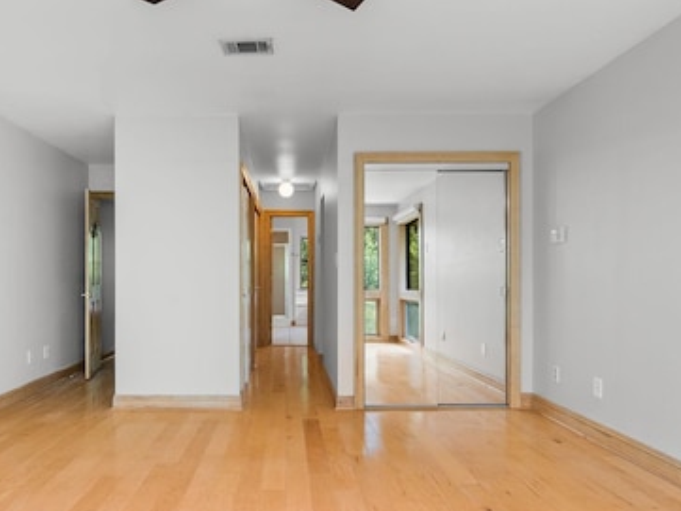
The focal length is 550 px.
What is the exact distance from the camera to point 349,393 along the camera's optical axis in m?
4.56

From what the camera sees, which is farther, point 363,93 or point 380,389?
point 380,389

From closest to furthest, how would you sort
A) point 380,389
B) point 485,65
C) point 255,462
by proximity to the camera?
point 255,462 → point 485,65 → point 380,389

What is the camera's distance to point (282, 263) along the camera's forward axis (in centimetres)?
1092

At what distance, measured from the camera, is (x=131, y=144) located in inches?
175

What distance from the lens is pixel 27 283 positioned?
15.7 feet

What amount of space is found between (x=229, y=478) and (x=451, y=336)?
422 cm

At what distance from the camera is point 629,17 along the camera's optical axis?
10.2 feet

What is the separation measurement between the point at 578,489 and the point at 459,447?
80 cm

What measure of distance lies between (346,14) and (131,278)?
2714 mm

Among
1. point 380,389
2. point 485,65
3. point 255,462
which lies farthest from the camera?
point 380,389

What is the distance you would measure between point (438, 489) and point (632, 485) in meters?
1.01

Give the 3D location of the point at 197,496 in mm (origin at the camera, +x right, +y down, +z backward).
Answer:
(-699, 1169, -2574)

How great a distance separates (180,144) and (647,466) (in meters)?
3.88

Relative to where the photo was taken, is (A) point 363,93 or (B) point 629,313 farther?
(A) point 363,93

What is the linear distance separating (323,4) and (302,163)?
3.79 metres

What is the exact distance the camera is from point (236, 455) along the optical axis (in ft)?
10.6

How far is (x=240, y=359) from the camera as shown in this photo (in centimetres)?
461

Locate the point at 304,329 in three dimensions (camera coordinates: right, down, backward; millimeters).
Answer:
(-748, 1459, -10836)

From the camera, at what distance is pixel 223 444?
11.3ft

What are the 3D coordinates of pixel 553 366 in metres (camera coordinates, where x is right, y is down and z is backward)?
(1.60, 0.86, -4.38)

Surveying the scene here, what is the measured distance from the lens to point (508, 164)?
4.77m
